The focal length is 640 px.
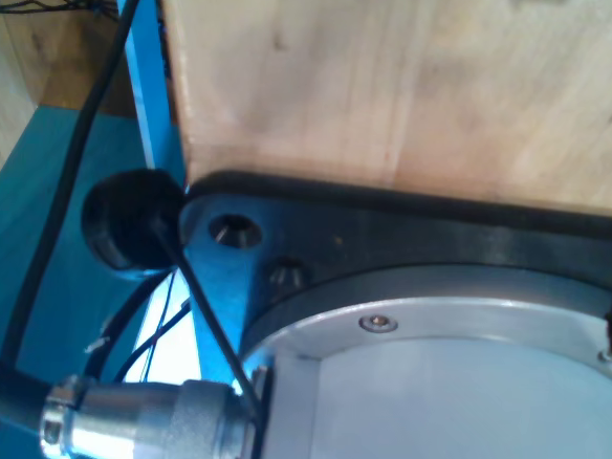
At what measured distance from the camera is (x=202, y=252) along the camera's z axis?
135mm

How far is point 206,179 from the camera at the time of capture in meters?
0.125

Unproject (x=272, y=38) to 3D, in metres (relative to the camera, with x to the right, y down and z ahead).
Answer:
(-0.005, -0.029, 0.099)

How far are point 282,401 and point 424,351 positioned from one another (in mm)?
33

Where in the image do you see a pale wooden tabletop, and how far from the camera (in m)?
(416,81), 0.102 m

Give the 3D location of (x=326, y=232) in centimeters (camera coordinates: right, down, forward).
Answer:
(0.4, 0.1, 12.4)

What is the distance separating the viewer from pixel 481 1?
0.090 meters

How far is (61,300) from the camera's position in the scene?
81.8 cm

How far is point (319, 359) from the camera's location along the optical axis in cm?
14.6

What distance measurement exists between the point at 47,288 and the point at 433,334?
30.80 inches

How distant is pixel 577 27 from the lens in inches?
3.60

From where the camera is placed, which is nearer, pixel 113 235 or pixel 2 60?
pixel 113 235

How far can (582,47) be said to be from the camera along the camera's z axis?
0.094m

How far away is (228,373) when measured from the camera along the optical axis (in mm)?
175

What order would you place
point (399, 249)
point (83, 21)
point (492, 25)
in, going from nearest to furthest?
point (492, 25) → point (399, 249) → point (83, 21)

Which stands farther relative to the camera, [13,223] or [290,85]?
[13,223]

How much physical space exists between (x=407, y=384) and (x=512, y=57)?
0.068 meters

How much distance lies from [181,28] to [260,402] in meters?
0.078
